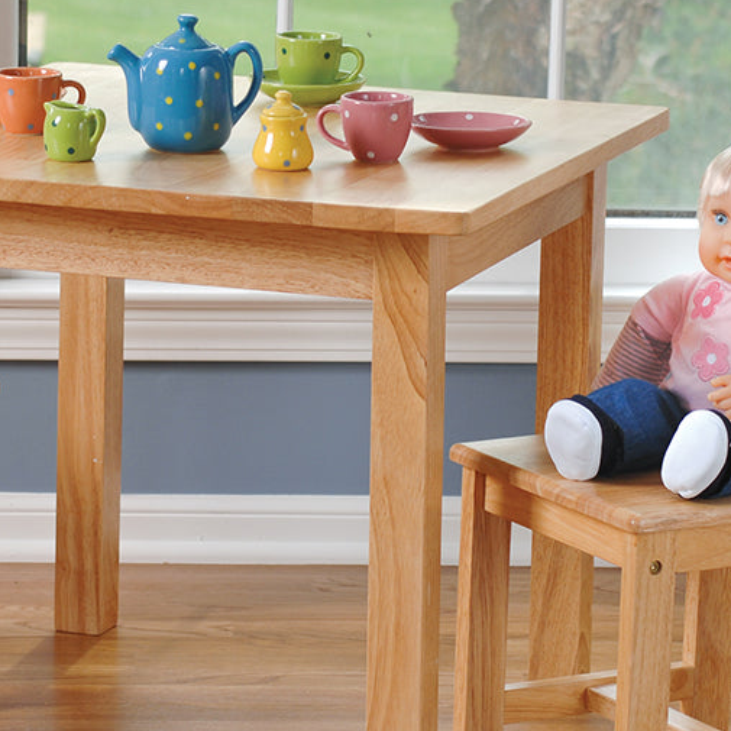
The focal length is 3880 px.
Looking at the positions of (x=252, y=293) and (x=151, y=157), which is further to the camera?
(x=252, y=293)

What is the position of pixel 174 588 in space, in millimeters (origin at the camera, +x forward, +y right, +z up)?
(6304, -311, -363)

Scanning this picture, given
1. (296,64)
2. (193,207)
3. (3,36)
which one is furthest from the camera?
(3,36)

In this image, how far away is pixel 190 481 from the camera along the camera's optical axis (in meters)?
6.59

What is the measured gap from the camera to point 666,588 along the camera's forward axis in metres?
4.20

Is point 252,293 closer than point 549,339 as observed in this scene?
No

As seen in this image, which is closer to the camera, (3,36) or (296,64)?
(296,64)

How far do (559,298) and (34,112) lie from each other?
2.73 feet

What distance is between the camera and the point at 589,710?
489 cm

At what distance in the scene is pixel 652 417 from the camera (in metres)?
4.43

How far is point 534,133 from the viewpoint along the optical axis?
16.5ft

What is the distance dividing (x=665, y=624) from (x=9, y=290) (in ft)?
7.75

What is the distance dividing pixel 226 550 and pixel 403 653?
2.14m

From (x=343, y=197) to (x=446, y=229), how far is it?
211 mm

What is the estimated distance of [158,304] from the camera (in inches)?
251

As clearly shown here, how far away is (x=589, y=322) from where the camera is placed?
5267 millimetres

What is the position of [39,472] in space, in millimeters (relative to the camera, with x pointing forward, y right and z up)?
(6567, -553, -182)

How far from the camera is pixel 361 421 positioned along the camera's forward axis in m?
6.54

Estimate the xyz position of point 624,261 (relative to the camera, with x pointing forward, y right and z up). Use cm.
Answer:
(659, 44, 18)

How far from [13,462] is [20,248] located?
204 cm

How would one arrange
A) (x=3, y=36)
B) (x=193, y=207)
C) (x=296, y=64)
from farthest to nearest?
1. (x=3, y=36)
2. (x=296, y=64)
3. (x=193, y=207)

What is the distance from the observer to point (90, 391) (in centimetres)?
573

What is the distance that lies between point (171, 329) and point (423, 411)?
215 cm
